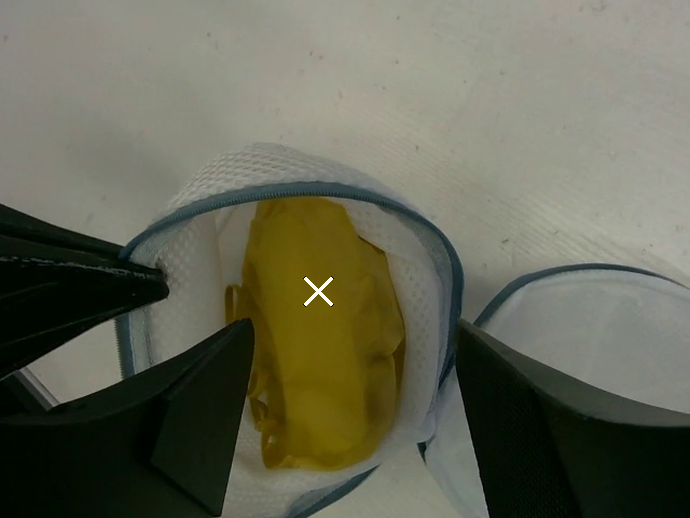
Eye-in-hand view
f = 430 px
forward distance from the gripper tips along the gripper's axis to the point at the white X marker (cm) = 2.5
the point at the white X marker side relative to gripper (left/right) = left
